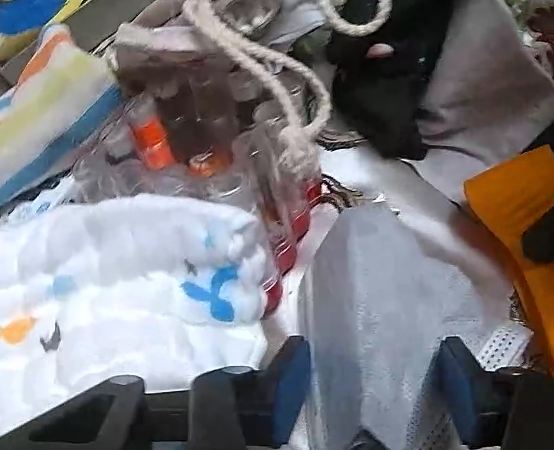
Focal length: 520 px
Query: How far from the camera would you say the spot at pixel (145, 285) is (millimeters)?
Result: 158
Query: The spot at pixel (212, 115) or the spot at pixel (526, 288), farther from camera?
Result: spot at pixel (212, 115)
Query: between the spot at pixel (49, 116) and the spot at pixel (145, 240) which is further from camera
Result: spot at pixel (49, 116)
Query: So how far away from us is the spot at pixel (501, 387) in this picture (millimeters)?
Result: 98
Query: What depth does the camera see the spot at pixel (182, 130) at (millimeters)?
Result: 205
